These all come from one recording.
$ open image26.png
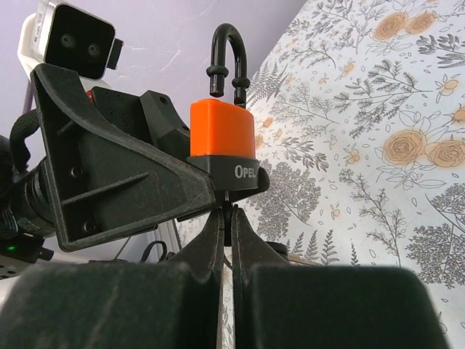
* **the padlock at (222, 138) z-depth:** 128 millimeters
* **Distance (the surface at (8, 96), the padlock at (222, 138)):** 557 millimeters
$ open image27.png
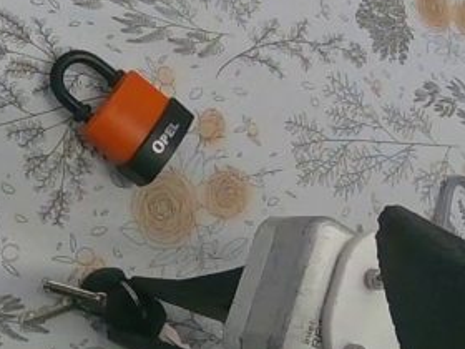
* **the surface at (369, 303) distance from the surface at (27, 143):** 195 millimeters
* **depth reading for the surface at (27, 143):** 304 millimeters
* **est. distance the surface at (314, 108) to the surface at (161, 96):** 126 millimeters
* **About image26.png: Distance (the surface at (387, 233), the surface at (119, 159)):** 238 millimeters
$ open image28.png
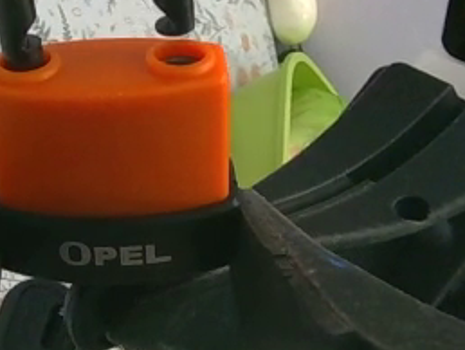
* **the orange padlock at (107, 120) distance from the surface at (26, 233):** 27 millimeters
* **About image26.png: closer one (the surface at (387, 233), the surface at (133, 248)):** The surface at (387, 233)
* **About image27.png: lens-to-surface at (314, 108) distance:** 417 millimeters
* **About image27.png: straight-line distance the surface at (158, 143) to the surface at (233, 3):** 118 millimeters
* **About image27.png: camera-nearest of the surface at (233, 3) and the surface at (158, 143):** The surface at (158, 143)
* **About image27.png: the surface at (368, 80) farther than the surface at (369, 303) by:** 281 millimeters
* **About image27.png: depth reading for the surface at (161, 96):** 327 millimeters
